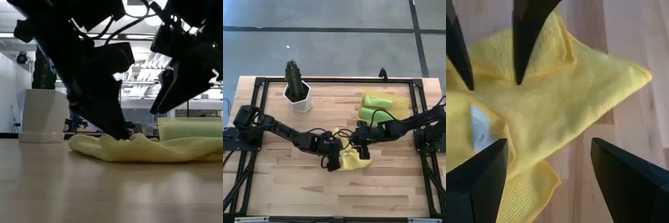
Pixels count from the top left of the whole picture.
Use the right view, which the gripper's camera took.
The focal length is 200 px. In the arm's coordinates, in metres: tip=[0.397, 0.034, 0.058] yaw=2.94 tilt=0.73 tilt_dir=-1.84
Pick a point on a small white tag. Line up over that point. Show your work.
Small white tag: pixel (479, 131)
Going straight down, the gripper lands at: (542, 159)
Error right in the image ≈ -0.049 m
Error up in the image ≈ 0.020 m
Image right, in the arm's axes = (cos(yaw), sin(yaw)) = (cos(2.94), sin(2.94)) = (-0.980, 0.200)
Image up, in the arm's axes = (-sin(yaw), cos(yaw)) = (-0.200, -0.980)
Move = error right × image right + error up × image up = -0.049 × (-0.980, 0.200) + 0.020 × (-0.200, -0.980) = (0.044, -0.029) m
Target = tip + move = (0.397, 0.034) + (0.044, -0.029) = (0.441, 0.005) m
Distance to move = √(0.044² + (-0.029)²) = 0.053 m
Lined up already (within 0.02 m)? 0.053 ≥ 0.02, so no
